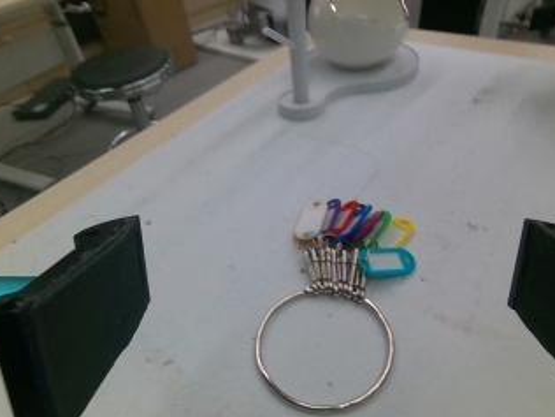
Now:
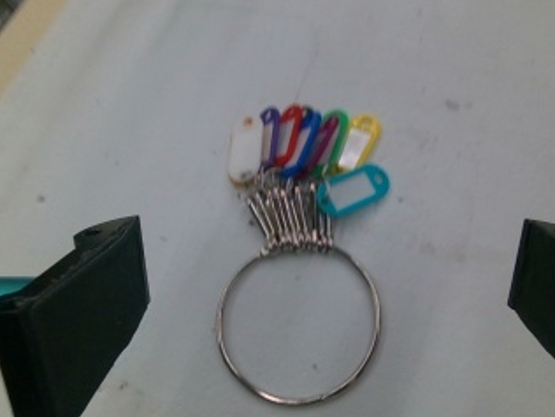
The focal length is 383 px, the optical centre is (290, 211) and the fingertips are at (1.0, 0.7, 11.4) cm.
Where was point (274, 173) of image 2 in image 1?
[329, 239]
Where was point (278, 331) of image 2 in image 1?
[306, 350]
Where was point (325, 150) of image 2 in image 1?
[370, 232]
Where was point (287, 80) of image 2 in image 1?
[350, 187]
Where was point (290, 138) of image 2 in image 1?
[346, 219]
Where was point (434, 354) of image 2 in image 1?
[434, 397]
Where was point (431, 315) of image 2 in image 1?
[435, 367]
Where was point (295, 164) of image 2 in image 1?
[347, 233]
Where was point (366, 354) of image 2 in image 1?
[375, 384]
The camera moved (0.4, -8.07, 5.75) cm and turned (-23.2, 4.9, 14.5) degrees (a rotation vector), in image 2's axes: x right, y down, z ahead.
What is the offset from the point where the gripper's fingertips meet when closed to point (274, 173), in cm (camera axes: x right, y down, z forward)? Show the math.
Same point in image 1: (329, 239)
Lens distortion: small
With the camera's turn undone = (329, 239) rotated by (23.2, -4.9, -14.5) degrees = (283, 74)
Shift in y = 74 - 173 = -99 px
Pixels from centre = 74 - 211 = -137 px
Depth = (focal length * move down - pixels from centre * move ahead) / shift = (383 * (-8.07) - (-137) * 5.75) / (-99) = (-3090.81 - (-787.75)) / (-99) = -2303.06 / (-99) = 23.3 cm
Right of the camera = (x - centre x) * depth / focal length = (274 - 290) * 23.3 / 383 = -1.0 cm
Down from the camera = (y - centre y) * depth / focal length = (173 - 211) * 23.3 / 383 = -2.3 cm
Offset = (right, down, depth) - fingertips = (-1.0, -2.3, 23.3) - (1.0, 0.7, 11.4) = (-2.0, -3.0, 11.9) cm
Is that point where the fingertips would close? no
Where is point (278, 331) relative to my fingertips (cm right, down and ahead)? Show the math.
Same point in image 1: (306, 350)
Lens distortion: small
With the camera's turn undone = (306, 350) rotated by (23.2, -4.9, -14.5) degrees = (286, 187)
Shift in y = 187 - 331 = -144 px
Pixels from centre = 187 - 211 = -24 px
Depth = (focal length * move down - pixels from centre * move ahead) / shift = (383 * (-8.07) - (-24) * 5.75) / (-144) = (-3090.81 - (-138)) / (-144) = -2952.81 / (-144) = 20.5 cm
Right of the camera = (x - centre x) * depth / focal length = (278 - 290) * 20.5 / 383 = -0.6 cm
Down from the camera = (y - centre y) * depth / focal length = (331 - 211) * 20.5 / 383 = 6.4 cm
Offset = (right, down, depth) - fingertips = (-0.6, 6.4, 20.5) - (1.0, 0.7, 11.4) = (-1.6, 5.7, 9.1) cm
Is that point where the fingertips would close? no
